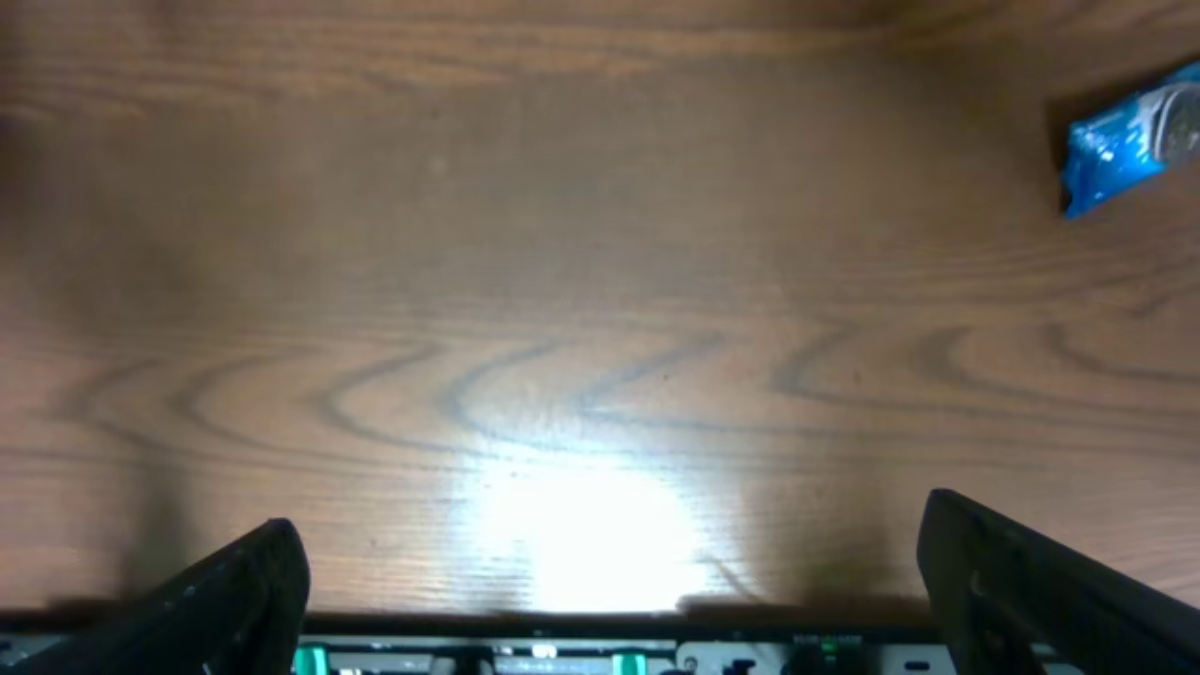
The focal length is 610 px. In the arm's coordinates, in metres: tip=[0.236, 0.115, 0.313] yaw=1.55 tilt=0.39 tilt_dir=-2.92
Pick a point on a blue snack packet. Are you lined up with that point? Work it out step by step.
Blue snack packet: at (1139, 137)
Going straight down, the gripper lands at: (643, 362)
Offset right in the picture ≈ 0.279 m
Offset up in the picture ≈ 0.137 m
Picture right, in the arm's axes = (cos(yaw), sin(yaw)) = (cos(1.55), sin(1.55)) = (0.021, 1.000)
Picture up, in the arm's axes = (-sin(yaw), cos(yaw)) = (-1.000, 0.021)
Move = offset right × picture right + offset up × picture up = 0.279 × (0.021, 1.000) + 0.137 × (-1.000, 0.021) = (-0.131, 0.282) m
Goal = tip + move = (0.236, 0.115) + (-0.131, 0.282) = (0.105, 0.397) m
Distance to move = √((-0.131)² + 0.282²) = 0.311 m
Lined up (within 0.02 m)? 0.311 ≥ 0.02, so no
